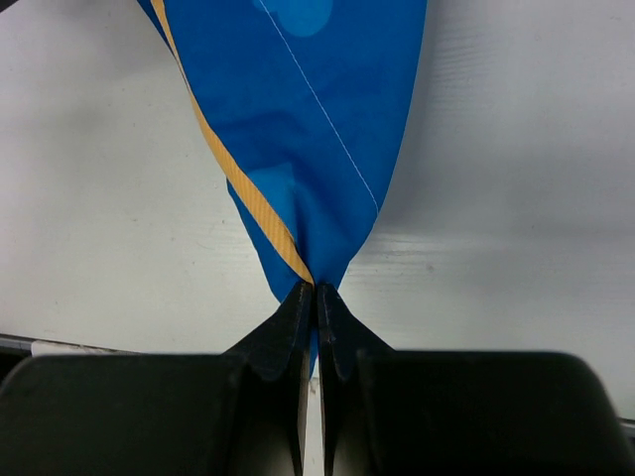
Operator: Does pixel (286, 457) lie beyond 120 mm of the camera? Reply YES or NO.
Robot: NO
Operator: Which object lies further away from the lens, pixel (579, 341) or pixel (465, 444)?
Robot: pixel (579, 341)
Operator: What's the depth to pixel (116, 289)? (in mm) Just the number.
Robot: 328
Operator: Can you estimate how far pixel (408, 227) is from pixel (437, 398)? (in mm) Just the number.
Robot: 217
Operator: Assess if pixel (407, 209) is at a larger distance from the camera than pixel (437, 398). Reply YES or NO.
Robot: YES
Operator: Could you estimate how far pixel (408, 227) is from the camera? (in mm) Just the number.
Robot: 242
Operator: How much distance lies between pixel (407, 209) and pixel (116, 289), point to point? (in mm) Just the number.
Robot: 248
